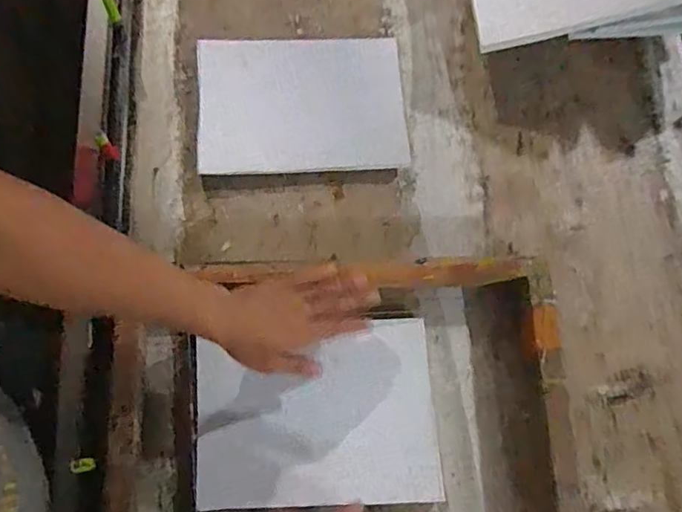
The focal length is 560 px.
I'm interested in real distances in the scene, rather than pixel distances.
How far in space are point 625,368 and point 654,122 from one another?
1.142ft

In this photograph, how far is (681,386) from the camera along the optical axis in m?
0.690

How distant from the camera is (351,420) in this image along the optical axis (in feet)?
2.092

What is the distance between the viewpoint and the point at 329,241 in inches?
28.31

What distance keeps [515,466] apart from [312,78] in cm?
54.8

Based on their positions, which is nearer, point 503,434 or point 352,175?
point 503,434

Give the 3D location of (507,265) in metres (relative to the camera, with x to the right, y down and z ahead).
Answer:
(0.195, 0.013, 0.674)

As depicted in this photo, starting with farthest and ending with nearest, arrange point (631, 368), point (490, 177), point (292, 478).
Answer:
point (490, 177) > point (631, 368) > point (292, 478)

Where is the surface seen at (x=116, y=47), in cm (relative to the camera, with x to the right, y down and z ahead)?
(-28.9, -26.6, 73.6)

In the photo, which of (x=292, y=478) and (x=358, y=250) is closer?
(x=292, y=478)

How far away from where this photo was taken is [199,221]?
70.6cm

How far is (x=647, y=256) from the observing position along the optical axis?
2.423 feet

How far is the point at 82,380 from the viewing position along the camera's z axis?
2.037ft

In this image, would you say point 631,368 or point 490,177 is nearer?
point 631,368

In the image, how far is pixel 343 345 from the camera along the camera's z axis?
659 millimetres

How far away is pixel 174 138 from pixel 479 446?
1.747 ft

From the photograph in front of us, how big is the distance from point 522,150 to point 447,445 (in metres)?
0.404

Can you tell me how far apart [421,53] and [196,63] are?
0.305 meters

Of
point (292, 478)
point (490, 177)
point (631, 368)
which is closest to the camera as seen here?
point (292, 478)

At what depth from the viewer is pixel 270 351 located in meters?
0.597

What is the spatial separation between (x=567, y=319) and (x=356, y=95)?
1.294ft

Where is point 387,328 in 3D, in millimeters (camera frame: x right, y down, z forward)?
(54, 87, 666)

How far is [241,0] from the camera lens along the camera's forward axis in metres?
0.808
